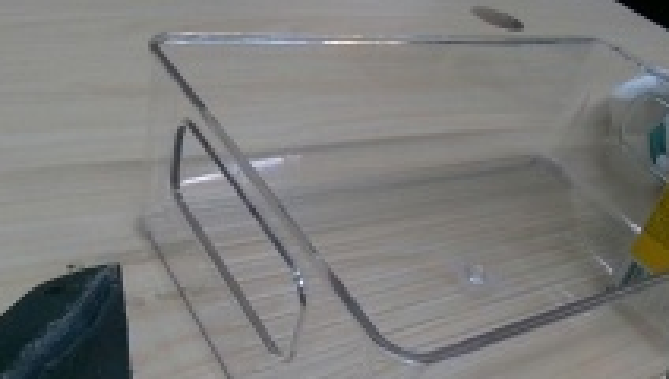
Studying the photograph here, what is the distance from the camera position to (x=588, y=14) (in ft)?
2.393

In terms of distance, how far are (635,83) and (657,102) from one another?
0.052ft

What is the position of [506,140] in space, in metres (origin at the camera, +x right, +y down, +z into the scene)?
(0.100, -0.028, 0.401)

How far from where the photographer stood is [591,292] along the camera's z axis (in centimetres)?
32.4

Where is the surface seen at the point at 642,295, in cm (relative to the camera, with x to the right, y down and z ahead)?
(9.0, 3.1, 19.8)

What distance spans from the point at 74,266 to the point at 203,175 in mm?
73

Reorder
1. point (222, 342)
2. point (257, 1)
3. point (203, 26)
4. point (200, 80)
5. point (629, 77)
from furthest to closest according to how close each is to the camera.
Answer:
point (257, 1), point (203, 26), point (629, 77), point (200, 80), point (222, 342)

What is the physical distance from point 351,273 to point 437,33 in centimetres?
32.1

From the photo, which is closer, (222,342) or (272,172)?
(222,342)

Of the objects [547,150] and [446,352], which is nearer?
[446,352]

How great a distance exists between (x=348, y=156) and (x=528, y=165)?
126mm

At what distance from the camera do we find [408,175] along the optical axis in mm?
367

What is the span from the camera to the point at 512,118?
15.31 inches

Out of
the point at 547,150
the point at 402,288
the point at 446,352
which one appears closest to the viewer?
the point at 446,352

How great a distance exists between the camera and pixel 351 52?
0.297 meters

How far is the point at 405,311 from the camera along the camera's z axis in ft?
0.920

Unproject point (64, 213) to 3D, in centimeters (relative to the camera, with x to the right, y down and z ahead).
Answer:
(-11.0, 1.0, 28.0)

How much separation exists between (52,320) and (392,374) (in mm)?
95

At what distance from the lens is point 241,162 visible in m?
0.190

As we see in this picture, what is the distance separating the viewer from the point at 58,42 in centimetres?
39.1

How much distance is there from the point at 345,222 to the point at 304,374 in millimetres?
138

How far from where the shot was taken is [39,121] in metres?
0.326

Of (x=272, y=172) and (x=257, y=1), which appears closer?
(x=272, y=172)
